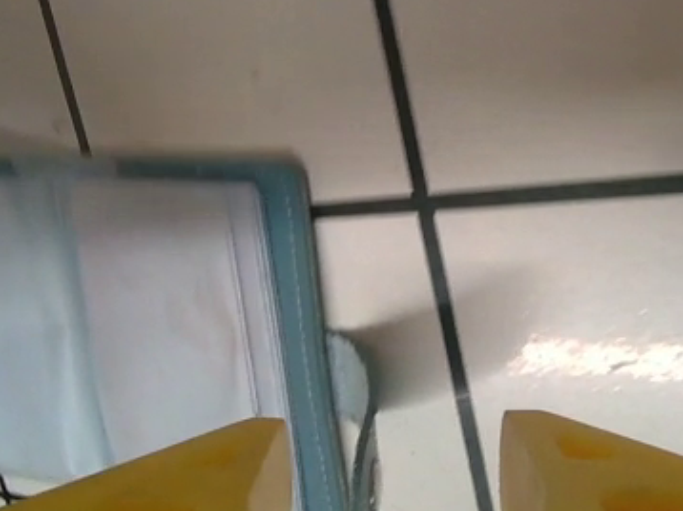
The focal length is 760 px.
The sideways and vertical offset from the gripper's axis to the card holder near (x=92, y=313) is 81mm left and 53mm down.
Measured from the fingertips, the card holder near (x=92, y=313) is 139mm away.
